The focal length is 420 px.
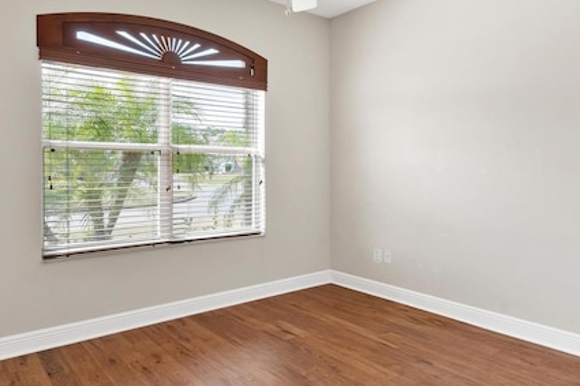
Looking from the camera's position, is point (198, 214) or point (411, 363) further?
point (198, 214)

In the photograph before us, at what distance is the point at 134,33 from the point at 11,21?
77 cm

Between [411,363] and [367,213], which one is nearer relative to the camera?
[411,363]

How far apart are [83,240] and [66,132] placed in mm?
774

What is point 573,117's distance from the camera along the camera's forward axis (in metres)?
2.72

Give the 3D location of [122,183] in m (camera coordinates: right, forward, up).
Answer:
(-1.26, 3.24, 0.08)

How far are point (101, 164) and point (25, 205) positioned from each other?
55 cm

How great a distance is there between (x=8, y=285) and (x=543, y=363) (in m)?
3.41

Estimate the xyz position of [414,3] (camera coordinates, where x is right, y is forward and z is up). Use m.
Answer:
(1.09, 3.62, 1.66)

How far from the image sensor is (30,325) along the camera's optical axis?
2.88m

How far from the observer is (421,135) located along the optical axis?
3.67 metres

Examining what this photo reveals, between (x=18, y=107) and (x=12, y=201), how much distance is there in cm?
61

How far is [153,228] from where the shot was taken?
3.41m

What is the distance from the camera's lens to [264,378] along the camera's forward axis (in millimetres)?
2505

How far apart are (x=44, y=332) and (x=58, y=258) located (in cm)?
49

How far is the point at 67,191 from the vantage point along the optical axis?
9.81 ft

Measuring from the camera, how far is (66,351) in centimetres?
289

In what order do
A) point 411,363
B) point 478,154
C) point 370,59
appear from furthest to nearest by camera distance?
point 370,59
point 478,154
point 411,363

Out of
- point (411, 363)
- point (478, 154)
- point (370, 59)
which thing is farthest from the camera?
point (370, 59)

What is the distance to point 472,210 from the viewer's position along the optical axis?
3.31 metres

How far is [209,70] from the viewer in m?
3.58

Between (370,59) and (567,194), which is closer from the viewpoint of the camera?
(567,194)

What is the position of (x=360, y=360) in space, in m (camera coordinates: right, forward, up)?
(0.45, 2.72, -1.05)
